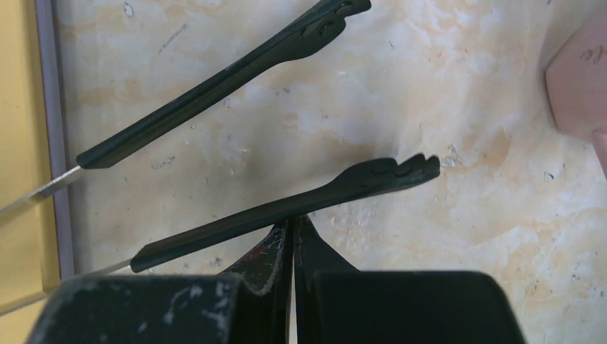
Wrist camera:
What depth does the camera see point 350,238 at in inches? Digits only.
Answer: 6.2
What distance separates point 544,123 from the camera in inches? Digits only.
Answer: 6.3
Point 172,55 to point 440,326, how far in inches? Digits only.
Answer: 5.9
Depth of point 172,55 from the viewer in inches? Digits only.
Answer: 5.5
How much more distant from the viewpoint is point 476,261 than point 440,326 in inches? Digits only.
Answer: 5.3
